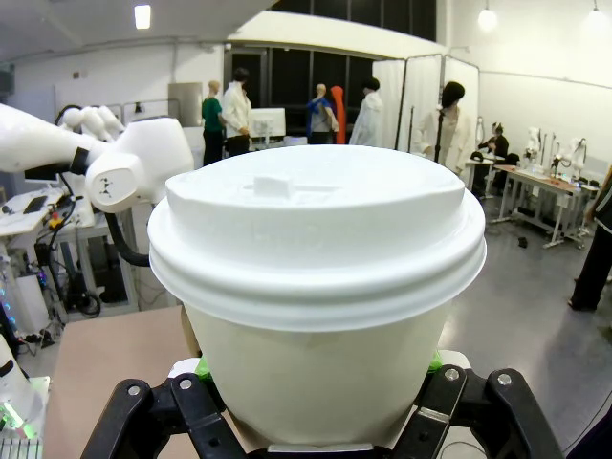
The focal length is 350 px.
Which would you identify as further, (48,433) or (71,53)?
(71,53)

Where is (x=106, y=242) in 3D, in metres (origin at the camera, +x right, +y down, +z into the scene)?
(-1.620, 0.045, 2.508)

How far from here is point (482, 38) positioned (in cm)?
626.3

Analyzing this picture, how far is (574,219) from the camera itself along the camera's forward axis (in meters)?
4.109

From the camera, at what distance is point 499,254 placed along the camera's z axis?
11.710ft

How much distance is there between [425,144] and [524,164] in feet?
8.448

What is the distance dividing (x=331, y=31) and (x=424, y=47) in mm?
2599

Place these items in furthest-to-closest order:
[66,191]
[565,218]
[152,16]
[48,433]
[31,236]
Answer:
[565,218], [152,16], [66,191], [31,236], [48,433]

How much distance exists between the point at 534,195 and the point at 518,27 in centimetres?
382.3

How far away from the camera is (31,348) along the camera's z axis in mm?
1739

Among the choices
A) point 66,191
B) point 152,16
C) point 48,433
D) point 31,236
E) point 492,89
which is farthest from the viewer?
point 492,89

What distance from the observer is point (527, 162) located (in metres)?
4.467

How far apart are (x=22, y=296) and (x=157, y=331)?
1763 millimetres

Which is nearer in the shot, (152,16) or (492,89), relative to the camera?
(152,16)

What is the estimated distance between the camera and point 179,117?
572.7 centimetres

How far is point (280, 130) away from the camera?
5100mm

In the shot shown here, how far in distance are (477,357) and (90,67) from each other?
6.589 metres

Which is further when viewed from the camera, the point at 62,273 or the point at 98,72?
the point at 98,72

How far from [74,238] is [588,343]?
3738mm

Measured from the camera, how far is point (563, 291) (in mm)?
2789

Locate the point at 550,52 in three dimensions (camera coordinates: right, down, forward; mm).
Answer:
(4764, -3609, 4882)

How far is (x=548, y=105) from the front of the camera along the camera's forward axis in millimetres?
5240

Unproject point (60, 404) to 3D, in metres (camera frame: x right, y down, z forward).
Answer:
(-0.530, 0.360, 0.552)
